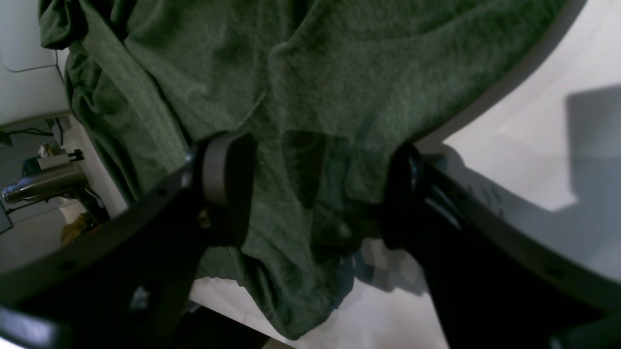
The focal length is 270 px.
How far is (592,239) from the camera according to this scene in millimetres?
73

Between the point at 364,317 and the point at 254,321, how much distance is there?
0.140 metres

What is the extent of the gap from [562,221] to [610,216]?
0.40 inches

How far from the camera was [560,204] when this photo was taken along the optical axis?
0.247ft

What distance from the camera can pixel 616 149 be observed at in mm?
63

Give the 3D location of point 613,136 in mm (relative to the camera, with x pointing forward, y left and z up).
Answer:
(63, -74, 9)

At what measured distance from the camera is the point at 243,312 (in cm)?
25.5

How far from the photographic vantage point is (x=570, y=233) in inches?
2.98

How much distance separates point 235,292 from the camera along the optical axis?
0.820 feet

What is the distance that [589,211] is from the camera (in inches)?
2.81

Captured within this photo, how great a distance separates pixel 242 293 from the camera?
0.239m

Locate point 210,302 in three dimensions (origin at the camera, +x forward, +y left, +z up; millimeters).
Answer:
(309, 116, -148)

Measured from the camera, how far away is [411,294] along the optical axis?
0.119m

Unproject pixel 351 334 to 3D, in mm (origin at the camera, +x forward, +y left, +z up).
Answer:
(159, -25, -96)

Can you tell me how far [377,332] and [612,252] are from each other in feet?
0.353
